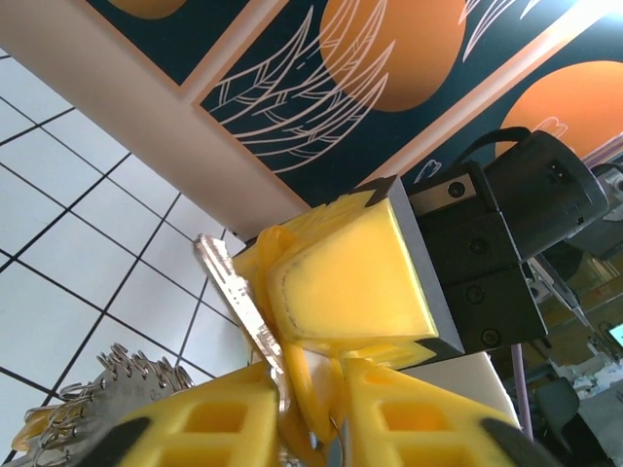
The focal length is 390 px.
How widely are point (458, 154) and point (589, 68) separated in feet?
0.786

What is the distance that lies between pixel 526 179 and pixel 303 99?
0.533 m

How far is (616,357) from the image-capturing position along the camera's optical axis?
2.303 meters

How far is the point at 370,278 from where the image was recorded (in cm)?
8.3

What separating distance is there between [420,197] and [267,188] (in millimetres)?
618

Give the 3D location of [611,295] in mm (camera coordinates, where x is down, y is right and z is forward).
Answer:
(365, 1850, 2333)

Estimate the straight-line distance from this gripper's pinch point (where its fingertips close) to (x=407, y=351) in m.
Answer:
0.027

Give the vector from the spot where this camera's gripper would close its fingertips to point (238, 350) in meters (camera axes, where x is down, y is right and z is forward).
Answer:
(0.126, -0.101, 0.441)

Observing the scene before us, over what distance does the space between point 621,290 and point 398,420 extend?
2.938 m

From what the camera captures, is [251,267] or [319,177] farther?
[319,177]

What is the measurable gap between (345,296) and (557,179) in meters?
0.153

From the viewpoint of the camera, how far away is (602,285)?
7.586ft

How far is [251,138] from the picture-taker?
0.698 meters

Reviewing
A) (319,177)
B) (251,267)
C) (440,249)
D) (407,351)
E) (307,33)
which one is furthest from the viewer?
(319,177)

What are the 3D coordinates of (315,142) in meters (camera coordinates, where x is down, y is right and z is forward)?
(-0.170, 0.011, 0.703)

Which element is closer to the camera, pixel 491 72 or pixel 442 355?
pixel 442 355

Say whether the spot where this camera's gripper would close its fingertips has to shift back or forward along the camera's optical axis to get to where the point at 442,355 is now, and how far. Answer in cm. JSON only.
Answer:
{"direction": "forward", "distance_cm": 1.8}

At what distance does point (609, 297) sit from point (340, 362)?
9.659ft

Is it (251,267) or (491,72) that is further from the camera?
(491,72)

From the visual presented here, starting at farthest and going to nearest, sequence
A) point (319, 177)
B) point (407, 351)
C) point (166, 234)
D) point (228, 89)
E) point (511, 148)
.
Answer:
1. point (319, 177)
2. point (228, 89)
3. point (166, 234)
4. point (511, 148)
5. point (407, 351)

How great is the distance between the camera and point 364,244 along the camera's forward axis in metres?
0.085

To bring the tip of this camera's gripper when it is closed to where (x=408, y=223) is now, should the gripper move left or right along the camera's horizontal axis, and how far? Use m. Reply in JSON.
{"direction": "right", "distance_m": 0.026}

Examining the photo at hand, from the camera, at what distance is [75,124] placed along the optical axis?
563 mm

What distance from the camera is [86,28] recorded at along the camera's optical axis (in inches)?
23.68

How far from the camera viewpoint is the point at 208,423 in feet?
0.233

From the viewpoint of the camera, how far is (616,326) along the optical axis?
240.1 centimetres

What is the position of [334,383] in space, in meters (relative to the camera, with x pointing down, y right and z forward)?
(0.034, 0.006, 0.087)
